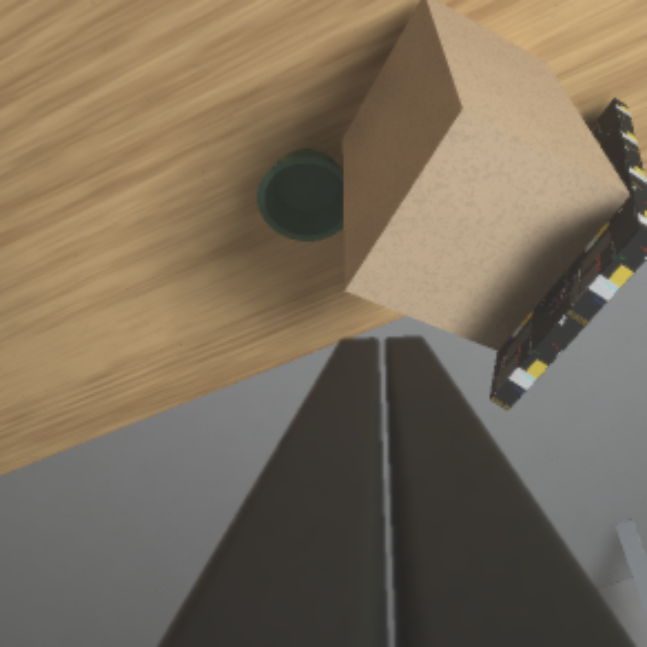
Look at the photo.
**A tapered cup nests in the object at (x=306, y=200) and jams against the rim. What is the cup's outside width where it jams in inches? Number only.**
2.1

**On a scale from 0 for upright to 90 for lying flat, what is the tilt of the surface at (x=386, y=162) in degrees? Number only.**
0

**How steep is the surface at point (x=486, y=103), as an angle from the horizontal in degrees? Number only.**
90

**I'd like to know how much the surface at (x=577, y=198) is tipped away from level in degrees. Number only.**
0

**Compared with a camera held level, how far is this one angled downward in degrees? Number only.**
49

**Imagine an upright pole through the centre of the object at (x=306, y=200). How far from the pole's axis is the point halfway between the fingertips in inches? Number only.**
6.9

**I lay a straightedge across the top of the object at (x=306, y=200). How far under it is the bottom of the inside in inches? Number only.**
0.8

